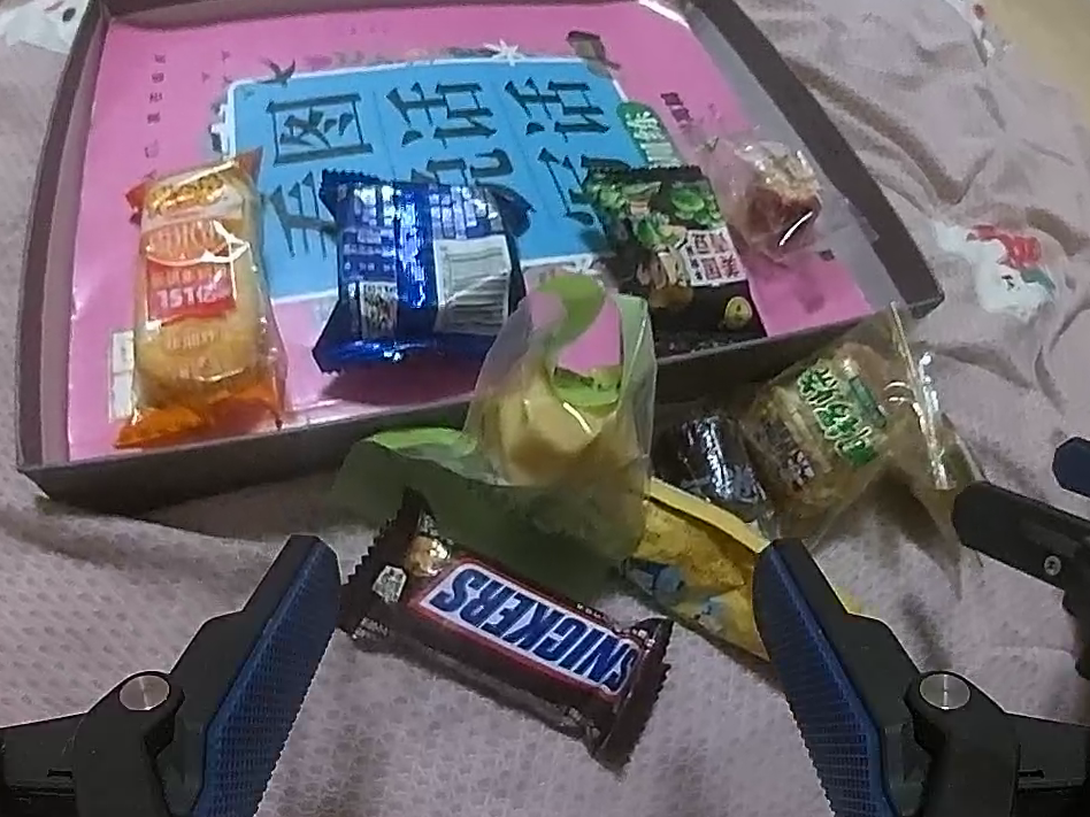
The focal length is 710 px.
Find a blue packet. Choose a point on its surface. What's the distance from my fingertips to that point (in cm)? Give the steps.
Where the fingertips would meet: pixel (551, 547), depth ≈ 13.1 cm
Blue packet: pixel (429, 272), depth ≈ 19.4 cm
Ahead = object depth - fingertip depth = 19.4 - 13.1 = 6.3 cm
Right of the fingertips ≈ -3.4 cm
Down from the fingertips ≈ -5.9 cm
Total distance = √(ahead² + right² + down²) = √(6.3² + (-3.4)² + (-5.9)²) = 9.3 cm
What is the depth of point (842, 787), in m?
0.072
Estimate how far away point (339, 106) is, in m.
0.257
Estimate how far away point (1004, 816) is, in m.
0.051
